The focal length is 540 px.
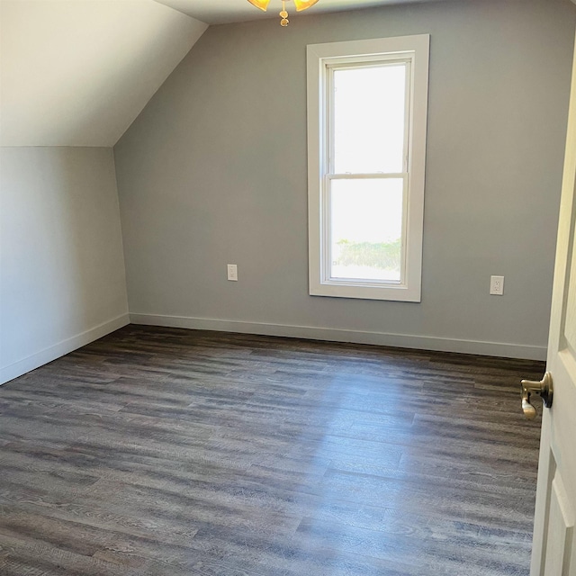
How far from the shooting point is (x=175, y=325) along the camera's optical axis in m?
4.21

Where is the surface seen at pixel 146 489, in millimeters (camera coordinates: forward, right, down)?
(2172, -570, 808)

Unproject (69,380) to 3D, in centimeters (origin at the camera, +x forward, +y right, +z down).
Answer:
(324, -131, 55)

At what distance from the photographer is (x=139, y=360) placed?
354 cm

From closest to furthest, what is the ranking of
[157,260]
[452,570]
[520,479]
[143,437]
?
[452,570]
[520,479]
[143,437]
[157,260]

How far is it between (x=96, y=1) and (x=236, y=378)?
6.94 feet

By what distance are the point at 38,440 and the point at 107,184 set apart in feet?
6.82

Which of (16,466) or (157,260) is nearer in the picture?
(16,466)

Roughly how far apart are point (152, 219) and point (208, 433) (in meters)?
2.00

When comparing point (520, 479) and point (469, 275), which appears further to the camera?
point (469, 275)

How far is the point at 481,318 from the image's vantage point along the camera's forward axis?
11.3 feet

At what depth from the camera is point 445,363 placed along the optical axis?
335 cm

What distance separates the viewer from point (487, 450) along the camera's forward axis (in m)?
2.38

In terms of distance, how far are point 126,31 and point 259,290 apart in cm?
184

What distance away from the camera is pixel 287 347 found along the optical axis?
3689 mm

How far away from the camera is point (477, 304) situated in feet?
11.2

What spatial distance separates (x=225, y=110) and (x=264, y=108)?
281 millimetres

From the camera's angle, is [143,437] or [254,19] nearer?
[143,437]

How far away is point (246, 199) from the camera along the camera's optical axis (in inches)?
148

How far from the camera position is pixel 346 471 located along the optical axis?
7.40 feet

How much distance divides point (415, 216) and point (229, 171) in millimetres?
1315

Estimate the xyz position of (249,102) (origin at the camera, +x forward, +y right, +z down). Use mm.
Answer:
(3594, -254, -1236)

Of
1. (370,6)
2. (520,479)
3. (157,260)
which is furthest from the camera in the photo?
(157,260)
